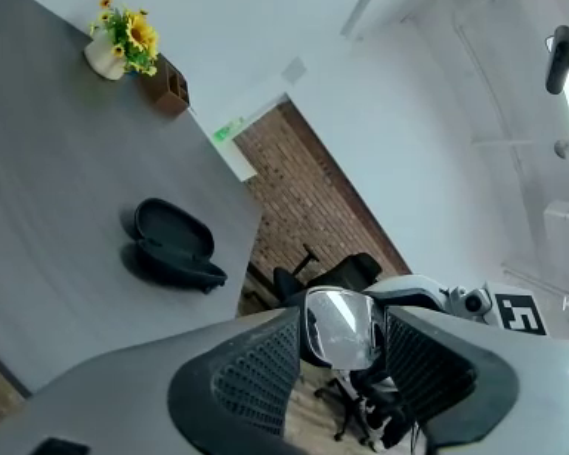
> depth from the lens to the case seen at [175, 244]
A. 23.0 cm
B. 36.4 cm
B.
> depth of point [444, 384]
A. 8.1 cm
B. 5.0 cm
B.
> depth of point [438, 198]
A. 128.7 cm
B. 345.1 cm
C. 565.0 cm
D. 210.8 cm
D.
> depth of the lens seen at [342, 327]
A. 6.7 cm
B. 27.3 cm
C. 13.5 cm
C.
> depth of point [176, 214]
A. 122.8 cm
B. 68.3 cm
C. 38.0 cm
C.
